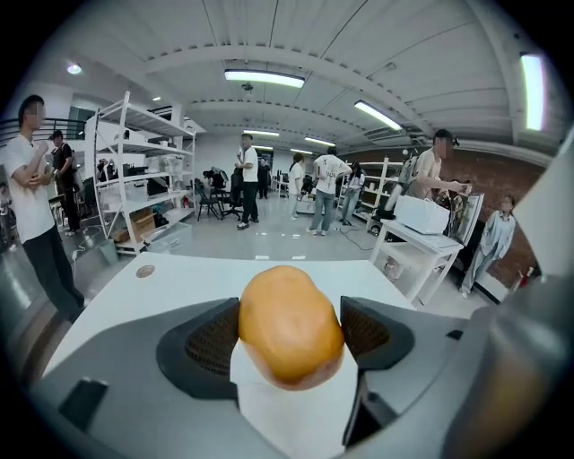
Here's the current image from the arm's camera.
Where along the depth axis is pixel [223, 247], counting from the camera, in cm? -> 205.8
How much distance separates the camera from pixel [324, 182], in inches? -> 97.9
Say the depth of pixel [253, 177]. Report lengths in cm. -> 263.1
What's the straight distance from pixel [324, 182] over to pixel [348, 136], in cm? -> 410.6
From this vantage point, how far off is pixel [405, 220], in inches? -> 42.1
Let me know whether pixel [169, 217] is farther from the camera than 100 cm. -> Yep.
